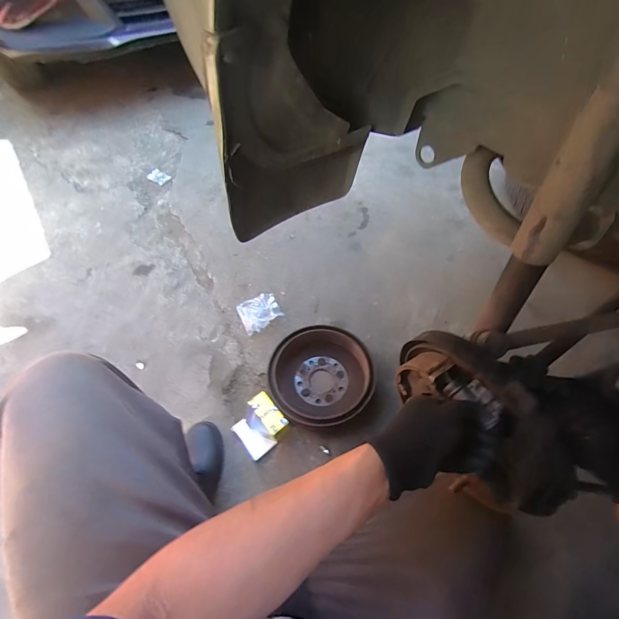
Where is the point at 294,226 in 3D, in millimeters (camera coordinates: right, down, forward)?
(-53, -301, 1247)

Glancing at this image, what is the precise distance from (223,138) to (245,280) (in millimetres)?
738

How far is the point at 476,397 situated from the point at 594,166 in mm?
272

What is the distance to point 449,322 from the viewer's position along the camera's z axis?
1.015 meters

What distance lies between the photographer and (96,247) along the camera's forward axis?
119.6 cm

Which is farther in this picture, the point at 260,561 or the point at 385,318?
the point at 385,318

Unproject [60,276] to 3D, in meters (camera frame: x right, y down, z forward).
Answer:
(-0.803, -0.107, 1.141)

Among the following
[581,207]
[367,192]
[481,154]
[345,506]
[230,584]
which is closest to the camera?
[230,584]

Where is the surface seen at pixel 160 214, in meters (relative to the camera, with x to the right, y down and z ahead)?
(-0.555, -0.358, 1.306)

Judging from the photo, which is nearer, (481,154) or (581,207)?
(581,207)

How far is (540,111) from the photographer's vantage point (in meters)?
0.404

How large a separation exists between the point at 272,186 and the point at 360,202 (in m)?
0.851

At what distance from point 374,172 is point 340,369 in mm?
902

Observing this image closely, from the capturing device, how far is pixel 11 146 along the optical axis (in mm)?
1488

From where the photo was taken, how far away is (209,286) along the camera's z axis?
1.111m

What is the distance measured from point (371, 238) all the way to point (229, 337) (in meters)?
0.605

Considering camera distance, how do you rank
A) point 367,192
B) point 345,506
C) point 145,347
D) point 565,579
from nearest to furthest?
point 345,506
point 565,579
point 145,347
point 367,192

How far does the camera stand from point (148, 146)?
1.570 meters

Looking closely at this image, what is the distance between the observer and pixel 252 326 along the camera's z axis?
100.0 cm

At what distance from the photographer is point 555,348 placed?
0.514m

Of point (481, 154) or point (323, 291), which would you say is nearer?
point (481, 154)

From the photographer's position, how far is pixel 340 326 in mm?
1015

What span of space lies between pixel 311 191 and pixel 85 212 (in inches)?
41.84
